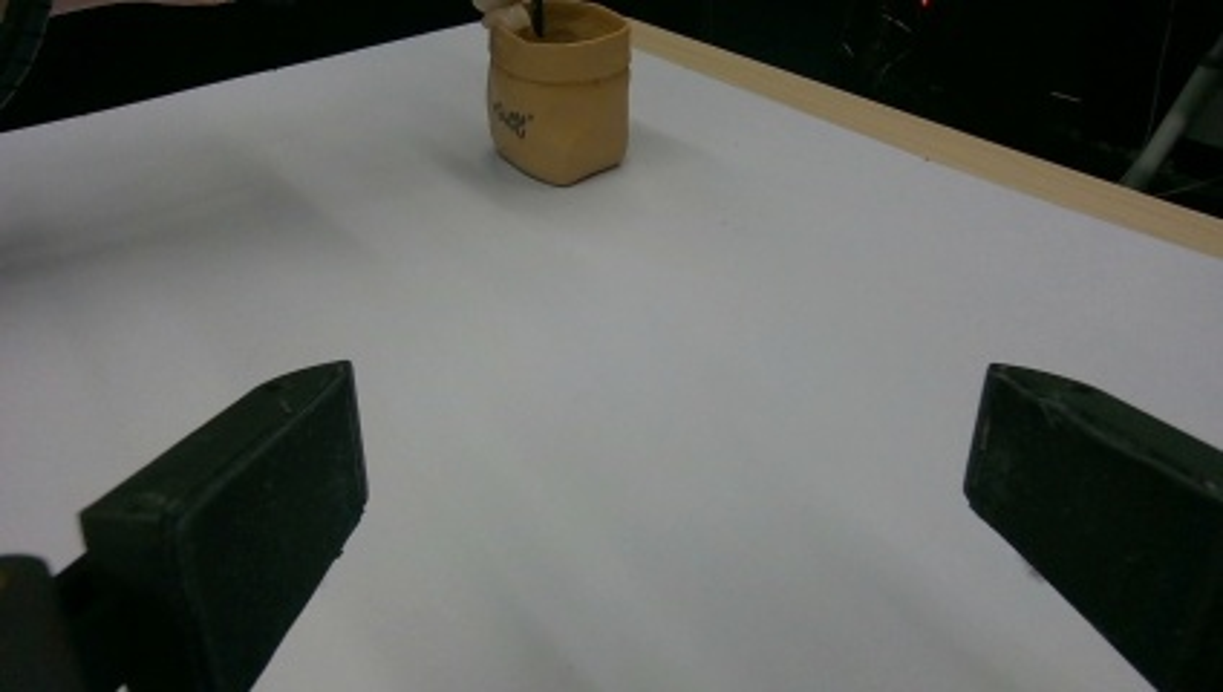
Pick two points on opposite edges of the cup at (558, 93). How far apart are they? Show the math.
Physical size ≈ 7.8 cm
Edges: (486, 93), (627, 93)
Size in pixels = 627 - 486 = 141 px
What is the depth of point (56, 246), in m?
0.309
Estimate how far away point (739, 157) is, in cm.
37.3
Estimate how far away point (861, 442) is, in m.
0.219
